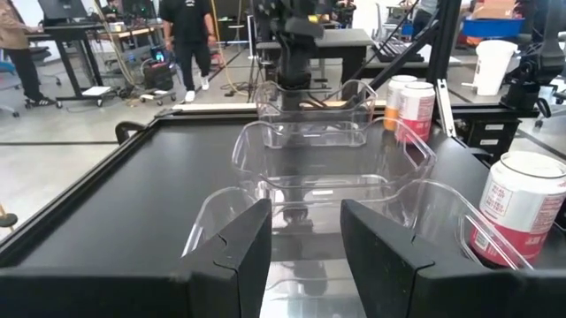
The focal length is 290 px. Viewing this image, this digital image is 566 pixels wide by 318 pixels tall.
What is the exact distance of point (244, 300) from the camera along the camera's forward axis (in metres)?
0.064

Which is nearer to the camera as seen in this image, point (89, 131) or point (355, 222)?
point (355, 222)

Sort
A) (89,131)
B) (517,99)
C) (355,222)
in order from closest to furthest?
(355,222), (517,99), (89,131)

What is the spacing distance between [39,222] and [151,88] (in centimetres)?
485.1

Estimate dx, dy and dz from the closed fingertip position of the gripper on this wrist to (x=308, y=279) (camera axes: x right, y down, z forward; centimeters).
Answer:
(1.6, 11.8, 22.4)

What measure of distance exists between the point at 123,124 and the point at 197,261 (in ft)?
2.572

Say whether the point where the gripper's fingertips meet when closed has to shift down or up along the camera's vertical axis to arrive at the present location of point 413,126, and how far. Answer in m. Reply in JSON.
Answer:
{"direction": "up", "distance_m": 0.095}

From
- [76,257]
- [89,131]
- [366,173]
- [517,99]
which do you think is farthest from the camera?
[89,131]

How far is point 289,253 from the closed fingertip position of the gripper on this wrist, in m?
0.280

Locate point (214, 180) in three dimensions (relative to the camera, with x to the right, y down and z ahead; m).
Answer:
(-0.133, 0.035, 0.536)

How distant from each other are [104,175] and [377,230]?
2.064ft

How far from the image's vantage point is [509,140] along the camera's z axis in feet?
2.599

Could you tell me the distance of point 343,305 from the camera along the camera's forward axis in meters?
0.303

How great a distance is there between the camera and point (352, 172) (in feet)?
1.779

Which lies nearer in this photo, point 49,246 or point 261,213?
point 261,213

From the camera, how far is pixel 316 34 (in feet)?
1.454

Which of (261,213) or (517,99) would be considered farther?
(517,99)

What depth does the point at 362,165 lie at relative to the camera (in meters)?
0.564

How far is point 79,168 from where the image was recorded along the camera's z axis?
2657 mm

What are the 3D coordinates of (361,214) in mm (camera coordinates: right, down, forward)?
(24, 16, 90)

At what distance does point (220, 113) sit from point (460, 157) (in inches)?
24.66

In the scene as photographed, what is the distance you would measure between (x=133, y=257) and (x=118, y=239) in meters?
0.050

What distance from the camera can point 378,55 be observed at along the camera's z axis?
3.841 feet

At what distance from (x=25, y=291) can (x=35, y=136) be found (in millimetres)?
4516

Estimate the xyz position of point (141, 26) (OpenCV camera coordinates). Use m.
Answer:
(-2.200, -2.088, 4.356)

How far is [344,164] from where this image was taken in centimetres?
57.1

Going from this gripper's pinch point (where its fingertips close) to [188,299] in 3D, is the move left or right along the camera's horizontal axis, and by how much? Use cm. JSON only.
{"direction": "left", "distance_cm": 2.2}
